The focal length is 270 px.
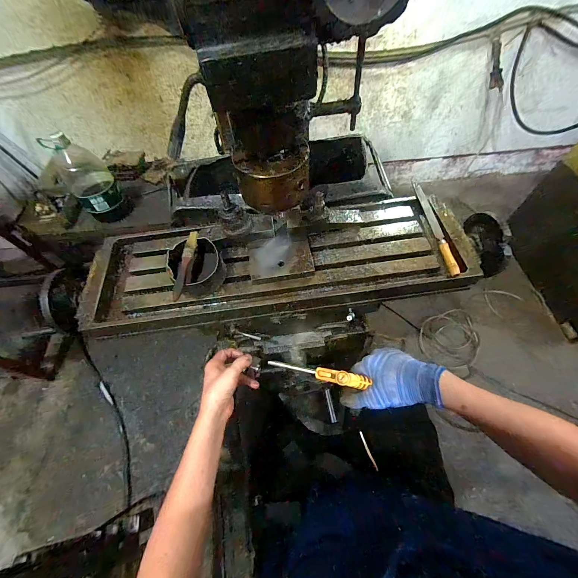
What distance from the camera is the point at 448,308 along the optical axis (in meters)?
1.41

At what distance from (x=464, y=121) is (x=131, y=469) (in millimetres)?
2477

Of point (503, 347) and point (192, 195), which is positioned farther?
point (503, 347)

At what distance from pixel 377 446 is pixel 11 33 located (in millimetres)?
2083

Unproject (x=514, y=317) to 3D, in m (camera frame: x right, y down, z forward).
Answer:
(1.154, 0.144, 1.394)

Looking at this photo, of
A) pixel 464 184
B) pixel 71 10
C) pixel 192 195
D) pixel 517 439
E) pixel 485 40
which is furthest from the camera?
pixel 464 184

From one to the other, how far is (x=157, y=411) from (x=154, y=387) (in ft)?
0.37

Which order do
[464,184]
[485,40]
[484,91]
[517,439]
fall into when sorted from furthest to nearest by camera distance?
[464,184]
[484,91]
[485,40]
[517,439]

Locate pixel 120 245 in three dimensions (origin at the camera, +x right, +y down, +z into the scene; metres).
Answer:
(-0.395, -0.102, 0.637)

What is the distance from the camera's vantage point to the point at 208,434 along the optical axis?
1.244ft

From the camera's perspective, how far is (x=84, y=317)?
54.1 centimetres

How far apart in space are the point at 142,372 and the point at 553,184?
228.8 cm

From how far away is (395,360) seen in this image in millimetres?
380

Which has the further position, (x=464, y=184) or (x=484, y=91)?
(x=464, y=184)

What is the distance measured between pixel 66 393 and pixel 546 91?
303.8 centimetres

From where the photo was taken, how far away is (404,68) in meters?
1.34

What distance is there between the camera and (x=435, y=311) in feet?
4.62

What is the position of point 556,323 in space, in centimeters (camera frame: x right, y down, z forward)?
(135.3, 17.3, 137.6)

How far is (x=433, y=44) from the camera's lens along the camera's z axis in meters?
1.28

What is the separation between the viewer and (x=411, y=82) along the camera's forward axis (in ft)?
4.60

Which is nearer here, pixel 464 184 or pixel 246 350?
pixel 246 350

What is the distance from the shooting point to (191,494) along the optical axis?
1.117ft

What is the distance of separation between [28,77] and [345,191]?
1.71m
